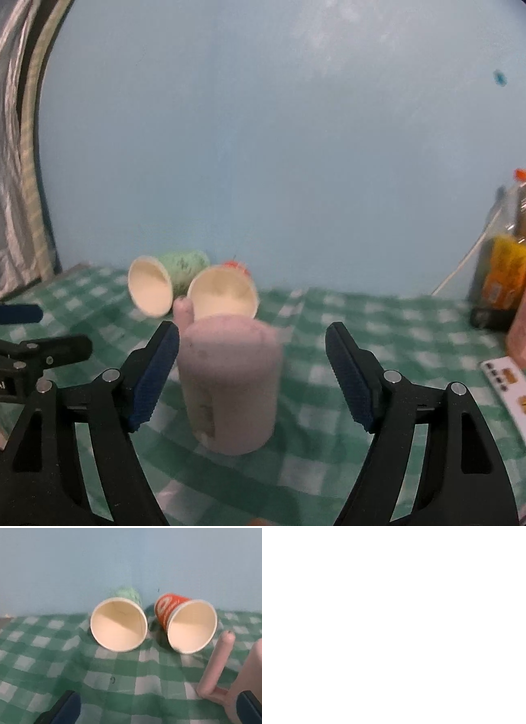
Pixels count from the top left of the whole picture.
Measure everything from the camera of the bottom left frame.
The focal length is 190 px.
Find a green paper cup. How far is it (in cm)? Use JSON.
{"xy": [119, 625], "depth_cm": 31.9}
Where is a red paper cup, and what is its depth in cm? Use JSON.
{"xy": [188, 624], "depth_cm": 33.6}
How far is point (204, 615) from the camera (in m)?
0.30
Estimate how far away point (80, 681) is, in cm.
23.5
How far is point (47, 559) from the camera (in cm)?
32.1
